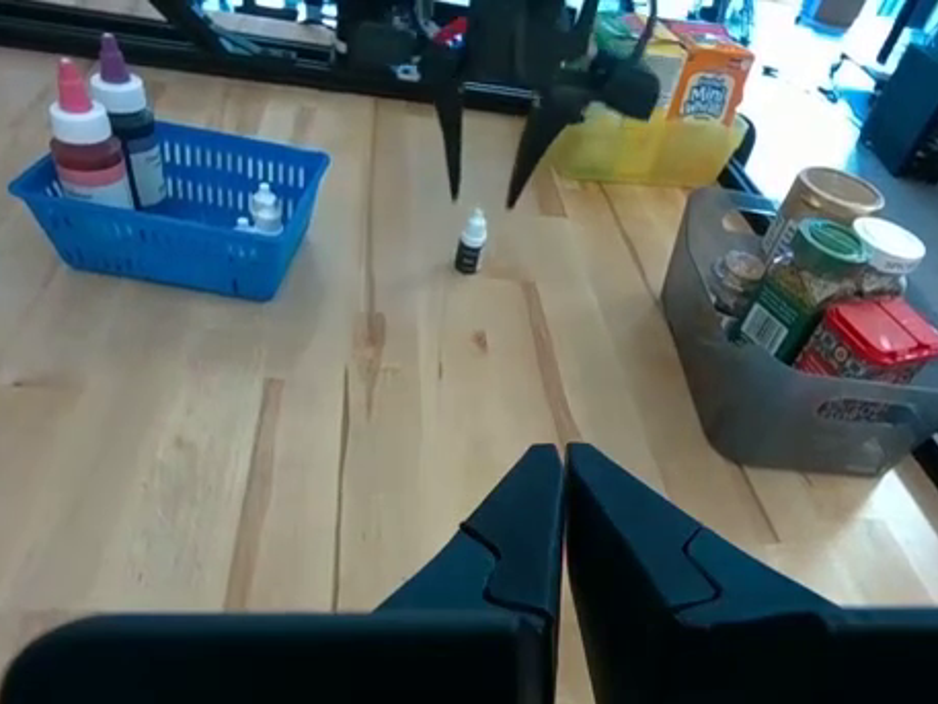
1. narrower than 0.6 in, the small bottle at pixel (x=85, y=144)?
No.
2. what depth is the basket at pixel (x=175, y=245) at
15.1 in.
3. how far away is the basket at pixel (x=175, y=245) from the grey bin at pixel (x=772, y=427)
14.0 in.
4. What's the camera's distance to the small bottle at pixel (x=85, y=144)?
14.1 in.
